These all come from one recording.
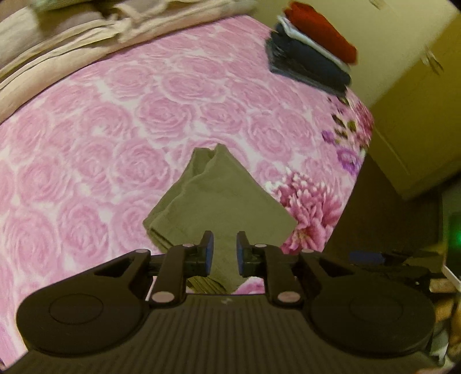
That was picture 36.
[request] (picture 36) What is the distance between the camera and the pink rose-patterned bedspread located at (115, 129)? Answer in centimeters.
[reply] Around 38.9 centimetres.
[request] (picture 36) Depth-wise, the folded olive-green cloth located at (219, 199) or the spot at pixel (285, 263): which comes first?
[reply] The spot at pixel (285, 263).
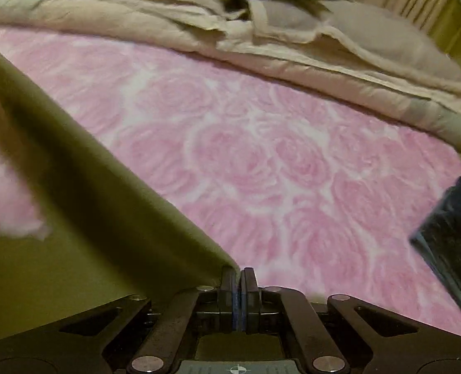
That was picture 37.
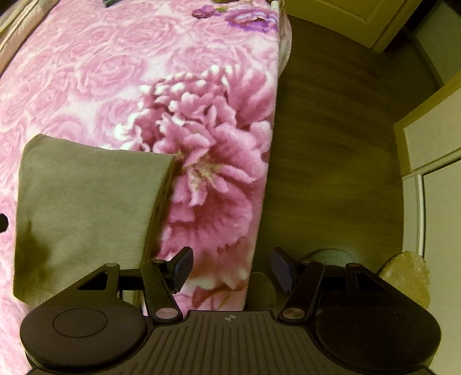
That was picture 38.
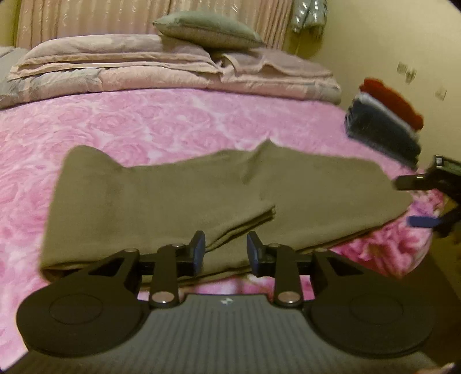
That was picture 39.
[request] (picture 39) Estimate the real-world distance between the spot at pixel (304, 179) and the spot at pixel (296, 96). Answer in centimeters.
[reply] Around 72.8 centimetres.
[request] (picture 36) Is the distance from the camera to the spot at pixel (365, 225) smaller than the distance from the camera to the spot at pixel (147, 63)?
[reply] No.
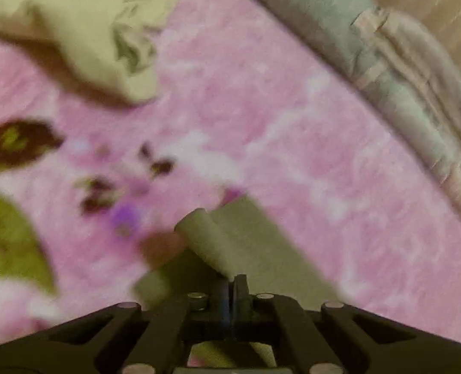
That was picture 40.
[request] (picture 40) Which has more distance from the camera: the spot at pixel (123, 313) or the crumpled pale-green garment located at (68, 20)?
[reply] The crumpled pale-green garment located at (68, 20).
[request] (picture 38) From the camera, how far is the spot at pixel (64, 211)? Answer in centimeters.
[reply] Around 18.1 centimetres.
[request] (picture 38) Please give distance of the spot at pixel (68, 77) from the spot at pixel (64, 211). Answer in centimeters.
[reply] Around 24.6 centimetres.
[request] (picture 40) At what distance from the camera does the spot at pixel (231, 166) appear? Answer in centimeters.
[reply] Around 27.1 centimetres.
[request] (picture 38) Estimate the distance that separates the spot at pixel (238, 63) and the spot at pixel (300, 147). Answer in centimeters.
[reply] Around 66.1 centimetres.
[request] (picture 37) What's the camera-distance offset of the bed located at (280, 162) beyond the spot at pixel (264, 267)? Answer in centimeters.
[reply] Around 12.2 centimetres.
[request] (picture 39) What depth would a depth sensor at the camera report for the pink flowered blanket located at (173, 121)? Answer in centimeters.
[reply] Around 44.9 centimetres.
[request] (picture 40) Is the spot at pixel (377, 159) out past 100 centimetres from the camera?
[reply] No.
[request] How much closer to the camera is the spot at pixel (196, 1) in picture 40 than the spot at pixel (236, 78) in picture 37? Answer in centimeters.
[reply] 13.8 centimetres.
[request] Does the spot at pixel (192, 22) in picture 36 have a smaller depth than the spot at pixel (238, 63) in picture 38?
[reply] No.
